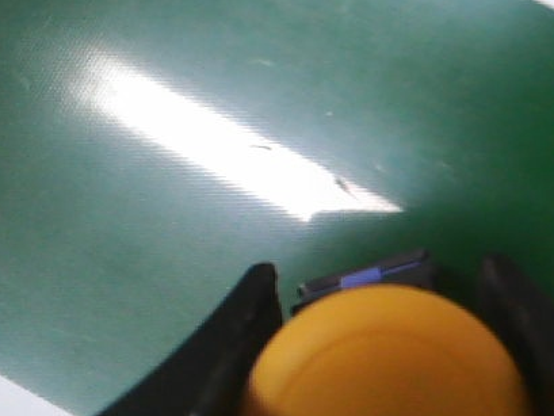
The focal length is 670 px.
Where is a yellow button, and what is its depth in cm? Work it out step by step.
Position in the image: (385, 377)
Endpoints: (251, 378), (519, 378)
Apparent span = 519 - 251 = 268 px
True span ≈ 3.5 cm
Distance = focal length * true span / apparent span = 670 * 3.5 / 268 = 8.8 cm
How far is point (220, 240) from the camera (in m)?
0.173
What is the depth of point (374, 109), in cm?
17.7
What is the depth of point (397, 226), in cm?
17.3
